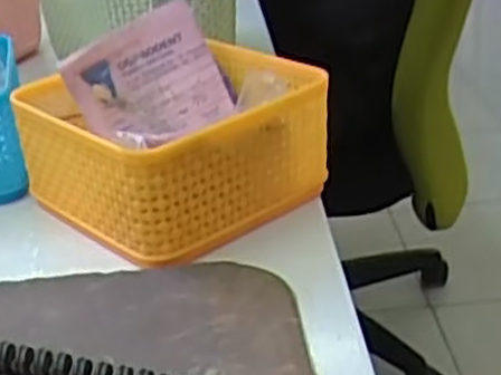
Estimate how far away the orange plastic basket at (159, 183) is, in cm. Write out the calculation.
Opposite edges: (29, 187), (327, 121)
Actual span ≈ 16.9 cm
Span in pixels = √((327 - 29)² + (187 - 121)²) = 305 px
Focal length ≈ 850 px
Distance from the camera = focal length × actual span / span in pixels = 850 × 16.9 / 305 = 47.1 cm
